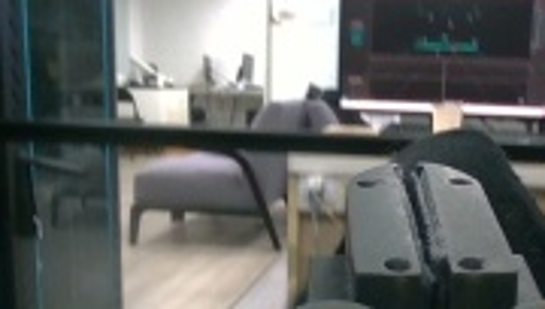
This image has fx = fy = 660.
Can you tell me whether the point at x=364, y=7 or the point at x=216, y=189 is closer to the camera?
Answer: That's the point at x=364, y=7.
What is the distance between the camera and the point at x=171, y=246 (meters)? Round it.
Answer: The depth is 3.5 metres.
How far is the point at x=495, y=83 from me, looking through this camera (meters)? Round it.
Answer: It's roughly 1.7 metres from the lens.
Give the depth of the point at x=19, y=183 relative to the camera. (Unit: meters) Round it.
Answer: About 1.5 metres from the camera.
